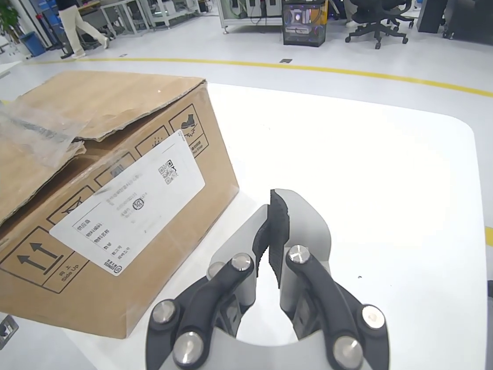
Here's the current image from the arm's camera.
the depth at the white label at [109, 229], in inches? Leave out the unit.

6.8

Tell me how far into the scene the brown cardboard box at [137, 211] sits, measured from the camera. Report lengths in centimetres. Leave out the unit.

18.9

